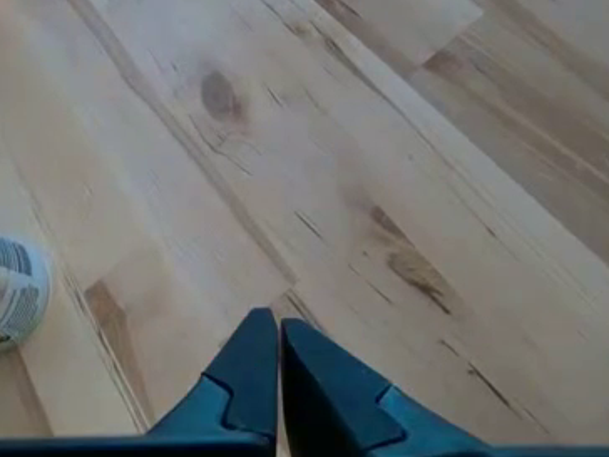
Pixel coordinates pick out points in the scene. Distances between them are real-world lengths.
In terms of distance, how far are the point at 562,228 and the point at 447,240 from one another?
0.039m

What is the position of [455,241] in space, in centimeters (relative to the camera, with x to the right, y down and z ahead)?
(5.7, 0.5, 21.5)

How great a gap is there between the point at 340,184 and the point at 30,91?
7.90 inches

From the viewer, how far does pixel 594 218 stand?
0.205 metres

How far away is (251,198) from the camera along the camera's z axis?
24.5 centimetres

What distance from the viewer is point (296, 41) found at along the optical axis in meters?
0.265

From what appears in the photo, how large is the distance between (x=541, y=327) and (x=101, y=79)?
0.810 feet

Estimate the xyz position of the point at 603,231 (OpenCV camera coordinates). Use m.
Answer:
(0.104, 0.001, 0.203)

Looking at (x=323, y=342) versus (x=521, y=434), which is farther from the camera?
(x=521, y=434)

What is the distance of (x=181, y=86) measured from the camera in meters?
0.276

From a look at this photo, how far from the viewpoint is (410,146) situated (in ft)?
0.762

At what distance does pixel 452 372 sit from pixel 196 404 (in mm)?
152

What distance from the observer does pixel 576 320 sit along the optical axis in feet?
0.642

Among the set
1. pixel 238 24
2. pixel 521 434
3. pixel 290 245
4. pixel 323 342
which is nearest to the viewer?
pixel 323 342

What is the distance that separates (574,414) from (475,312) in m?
0.044

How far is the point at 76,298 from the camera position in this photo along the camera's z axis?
25.3 cm

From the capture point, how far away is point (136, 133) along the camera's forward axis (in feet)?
0.900

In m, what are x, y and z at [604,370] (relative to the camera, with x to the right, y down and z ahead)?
(0.098, 0.047, 0.189)

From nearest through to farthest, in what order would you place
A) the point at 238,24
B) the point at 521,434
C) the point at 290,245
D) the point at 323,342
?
the point at 323,342, the point at 521,434, the point at 290,245, the point at 238,24

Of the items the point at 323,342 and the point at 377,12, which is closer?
the point at 323,342

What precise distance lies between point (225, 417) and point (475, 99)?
200mm

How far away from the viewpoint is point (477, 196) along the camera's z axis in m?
0.218
